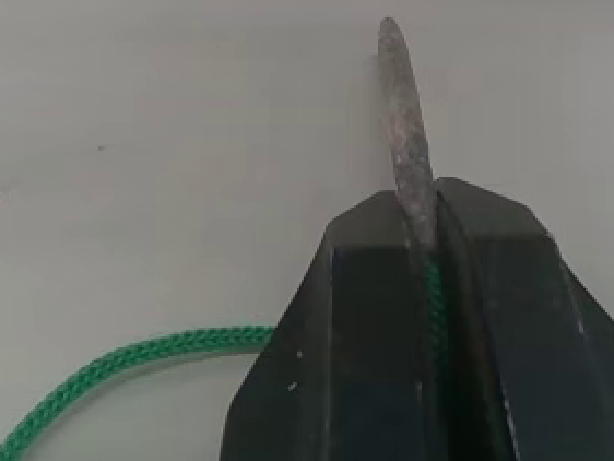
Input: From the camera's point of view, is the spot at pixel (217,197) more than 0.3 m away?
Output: no
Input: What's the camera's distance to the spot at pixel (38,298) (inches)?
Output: 4.3 in
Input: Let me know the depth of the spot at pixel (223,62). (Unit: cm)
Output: 13.4 cm
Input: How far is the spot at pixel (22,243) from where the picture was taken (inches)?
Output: 4.5 in
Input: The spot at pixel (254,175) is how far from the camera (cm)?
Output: 11.9 cm
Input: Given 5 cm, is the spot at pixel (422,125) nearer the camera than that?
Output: no
